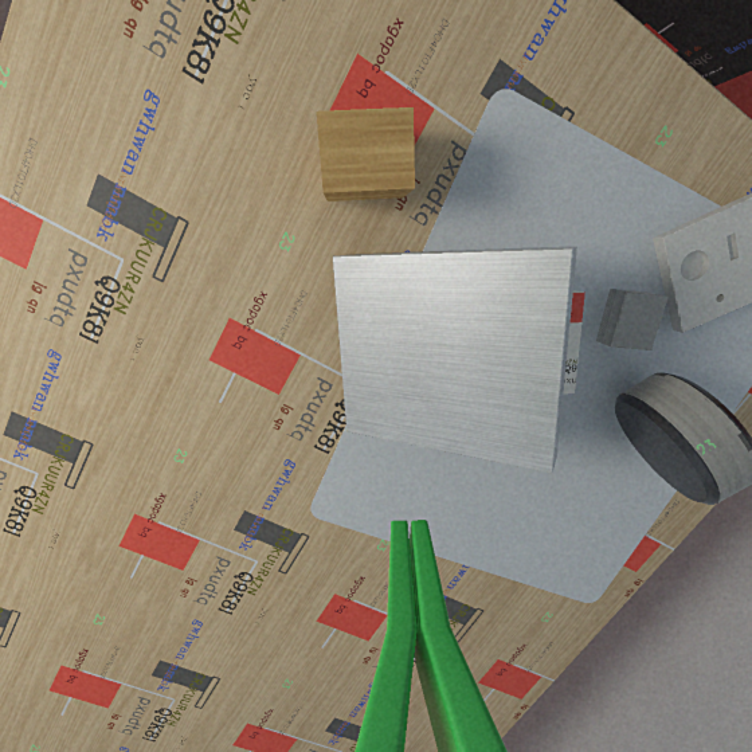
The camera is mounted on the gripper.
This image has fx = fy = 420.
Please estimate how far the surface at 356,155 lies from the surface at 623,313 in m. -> 0.20 metres
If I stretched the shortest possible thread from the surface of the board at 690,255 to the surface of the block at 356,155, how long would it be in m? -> 0.17 metres
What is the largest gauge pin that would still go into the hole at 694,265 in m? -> 0.02 metres
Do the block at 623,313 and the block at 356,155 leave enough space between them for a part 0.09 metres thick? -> yes
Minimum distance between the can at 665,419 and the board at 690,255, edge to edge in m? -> 0.03 metres
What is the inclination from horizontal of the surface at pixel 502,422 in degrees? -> 33°
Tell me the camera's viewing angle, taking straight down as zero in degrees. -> 18°
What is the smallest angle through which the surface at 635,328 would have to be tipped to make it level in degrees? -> 0°
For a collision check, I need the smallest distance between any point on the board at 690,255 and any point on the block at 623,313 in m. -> 0.01 metres
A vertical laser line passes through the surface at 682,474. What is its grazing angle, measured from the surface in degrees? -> 0°
